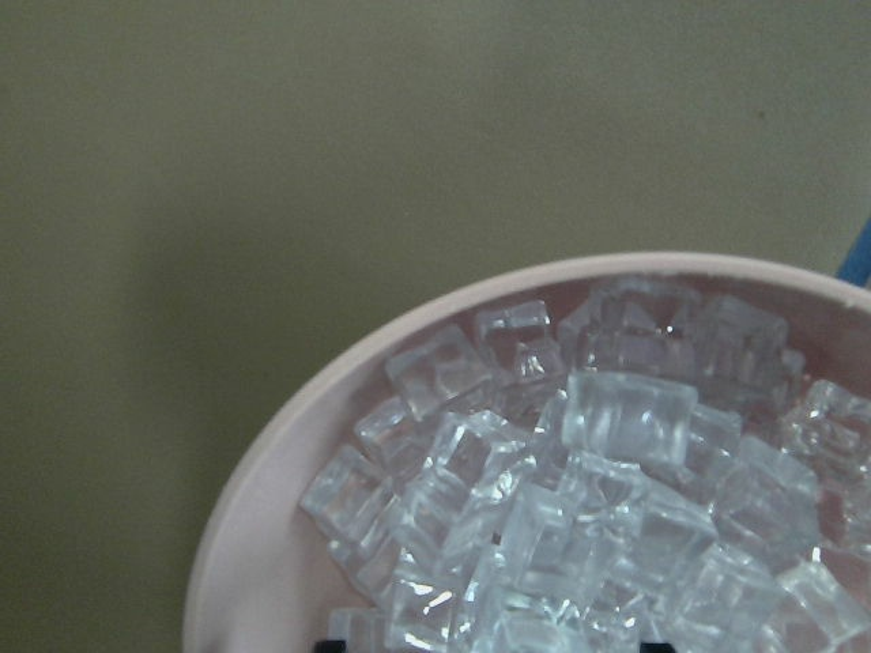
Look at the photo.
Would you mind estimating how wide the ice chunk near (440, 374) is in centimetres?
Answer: 2.4
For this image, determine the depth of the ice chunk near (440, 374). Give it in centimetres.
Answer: 17.5
